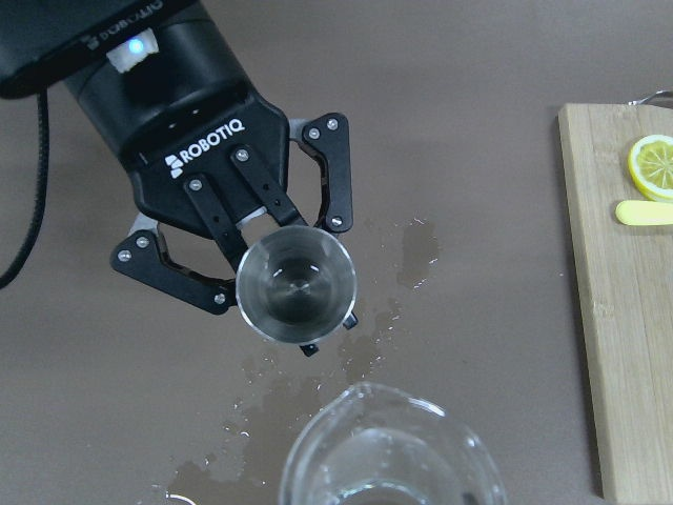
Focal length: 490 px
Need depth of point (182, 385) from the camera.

0.383 m

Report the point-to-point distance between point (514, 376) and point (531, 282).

0.079 m

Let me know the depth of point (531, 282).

0.410 m

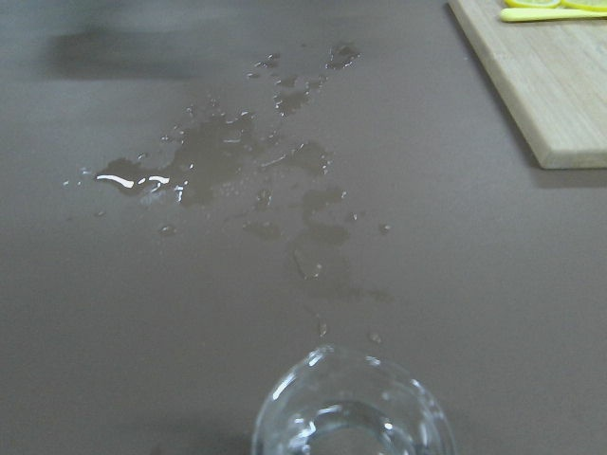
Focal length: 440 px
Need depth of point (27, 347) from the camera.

0.234 m

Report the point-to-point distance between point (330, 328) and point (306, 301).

0.021 m

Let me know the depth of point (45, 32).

0.527 m

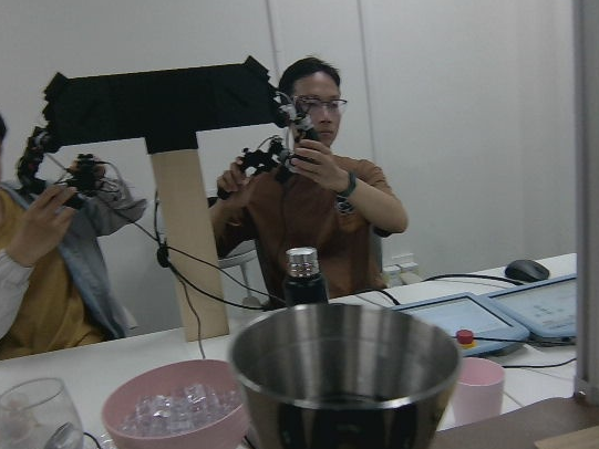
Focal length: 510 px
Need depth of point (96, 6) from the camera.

2.112 m

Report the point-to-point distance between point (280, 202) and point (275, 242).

0.120 m

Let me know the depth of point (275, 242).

1.537 m

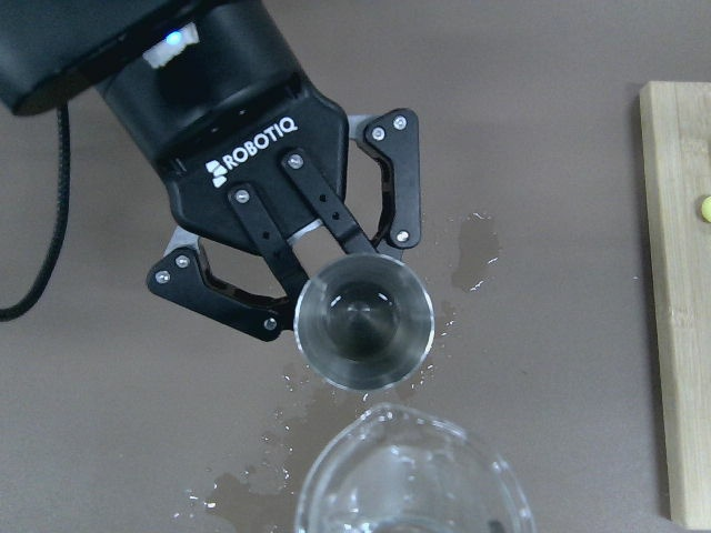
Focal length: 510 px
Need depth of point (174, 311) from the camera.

0.386 m

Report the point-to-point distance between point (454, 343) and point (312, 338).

0.223 m

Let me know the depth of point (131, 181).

0.404 m

